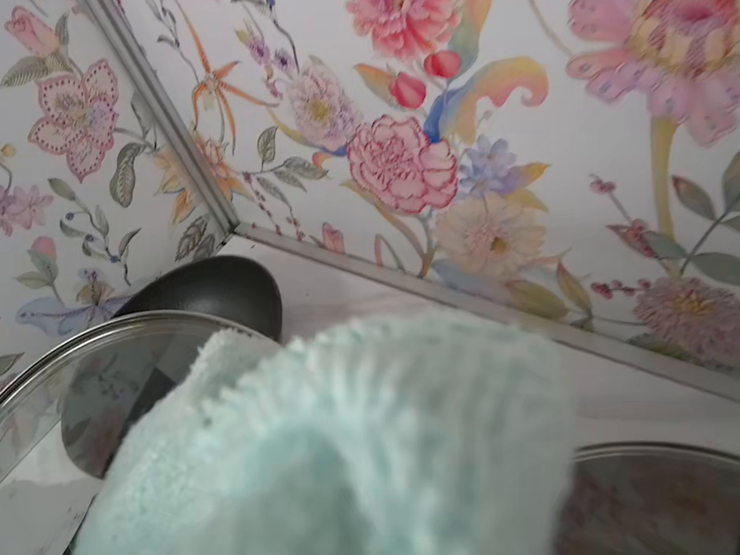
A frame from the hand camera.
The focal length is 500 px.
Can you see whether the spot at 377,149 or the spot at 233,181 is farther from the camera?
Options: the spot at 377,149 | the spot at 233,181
the spot at 233,181
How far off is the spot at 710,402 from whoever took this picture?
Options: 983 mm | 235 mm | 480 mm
480 mm
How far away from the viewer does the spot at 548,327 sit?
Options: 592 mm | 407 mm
592 mm
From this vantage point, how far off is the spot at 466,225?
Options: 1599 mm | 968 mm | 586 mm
586 mm
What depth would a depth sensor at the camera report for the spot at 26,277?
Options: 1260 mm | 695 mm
695 mm
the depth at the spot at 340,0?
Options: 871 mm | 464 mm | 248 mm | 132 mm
464 mm
